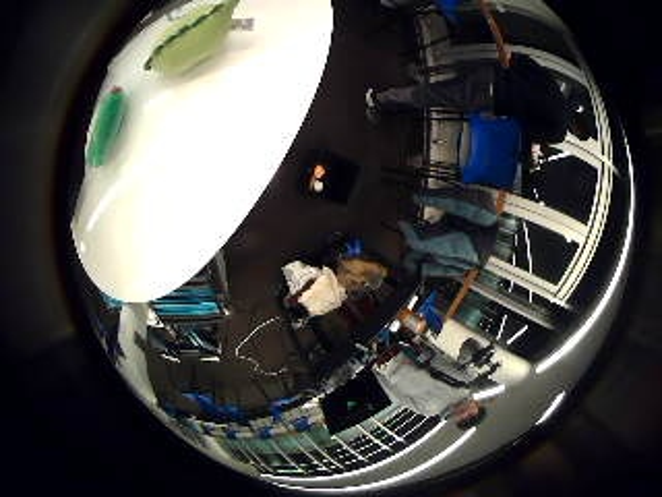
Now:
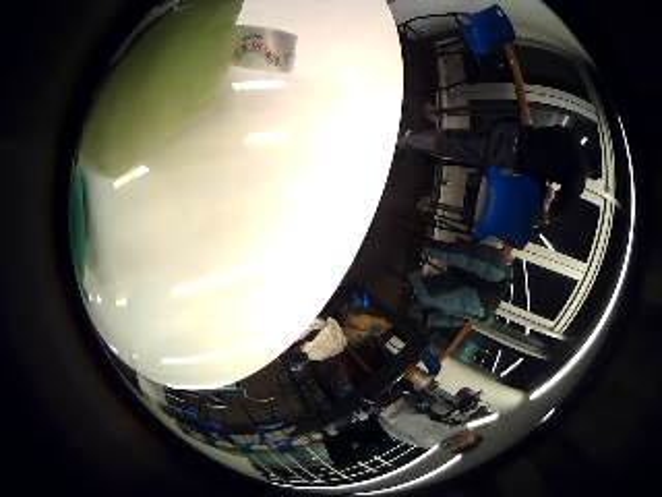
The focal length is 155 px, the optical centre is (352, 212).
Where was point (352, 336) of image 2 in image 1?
[347, 284]
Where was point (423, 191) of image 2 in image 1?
[412, 148]
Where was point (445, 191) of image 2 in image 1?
[437, 149]
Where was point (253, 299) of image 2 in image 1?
[224, 145]
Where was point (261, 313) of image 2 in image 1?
[228, 160]
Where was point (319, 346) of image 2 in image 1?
[316, 298]
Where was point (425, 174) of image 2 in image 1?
[413, 131]
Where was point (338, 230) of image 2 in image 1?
[283, 102]
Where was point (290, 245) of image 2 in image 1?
[251, 107]
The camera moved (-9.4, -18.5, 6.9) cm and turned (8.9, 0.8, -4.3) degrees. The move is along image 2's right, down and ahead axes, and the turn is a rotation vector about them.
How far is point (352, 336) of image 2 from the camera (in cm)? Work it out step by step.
Same point in image 1: (347, 284)
Lens distortion: too large to triangulate
Depth ~ 80.0 cm
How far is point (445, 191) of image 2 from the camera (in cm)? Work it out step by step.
Same point in image 1: (437, 149)
Lens distortion: too large to triangulate
Depth ~ 201.6 cm
